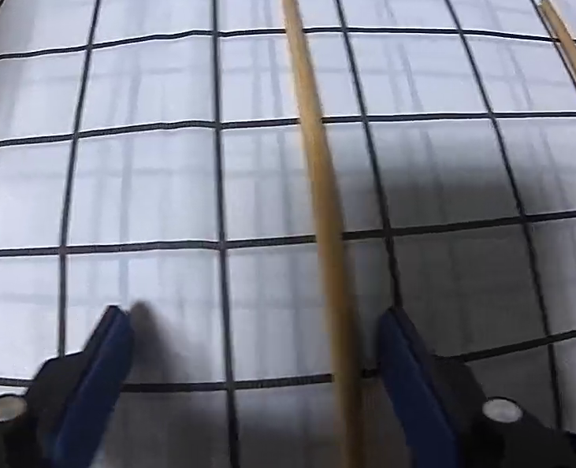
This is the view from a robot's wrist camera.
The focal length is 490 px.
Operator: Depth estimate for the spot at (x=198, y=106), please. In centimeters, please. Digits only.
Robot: 15.0
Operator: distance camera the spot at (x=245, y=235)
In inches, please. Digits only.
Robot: 5.4
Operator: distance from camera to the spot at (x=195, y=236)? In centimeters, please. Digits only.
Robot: 13.5
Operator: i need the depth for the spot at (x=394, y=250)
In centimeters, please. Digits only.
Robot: 13.8
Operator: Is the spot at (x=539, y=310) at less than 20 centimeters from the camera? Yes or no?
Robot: Yes.
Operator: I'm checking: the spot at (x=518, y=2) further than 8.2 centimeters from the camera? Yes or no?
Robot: Yes.
